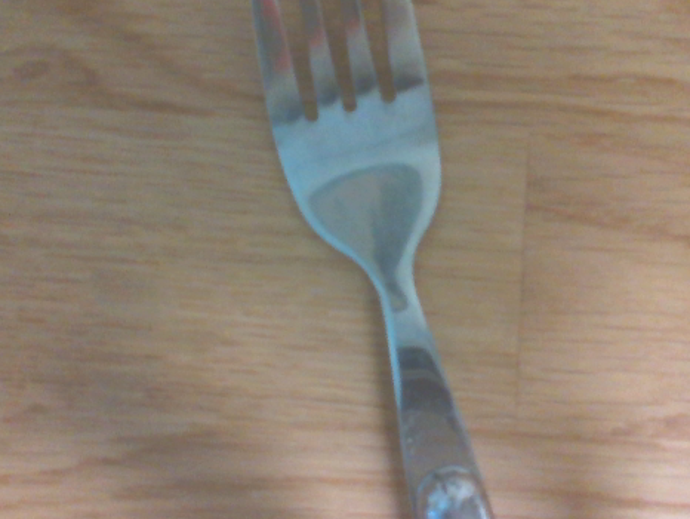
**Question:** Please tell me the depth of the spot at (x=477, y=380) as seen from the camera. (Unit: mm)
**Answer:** ~153 millimeters

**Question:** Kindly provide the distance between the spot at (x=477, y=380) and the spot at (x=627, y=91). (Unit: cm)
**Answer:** ~5.6 centimeters

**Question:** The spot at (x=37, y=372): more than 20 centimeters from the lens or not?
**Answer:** no

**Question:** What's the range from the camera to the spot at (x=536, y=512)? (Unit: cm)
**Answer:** ~15.3 centimeters

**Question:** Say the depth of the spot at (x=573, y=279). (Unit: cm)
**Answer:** ~15.5 centimeters

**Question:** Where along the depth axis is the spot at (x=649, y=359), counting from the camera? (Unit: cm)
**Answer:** ~15.5 centimeters

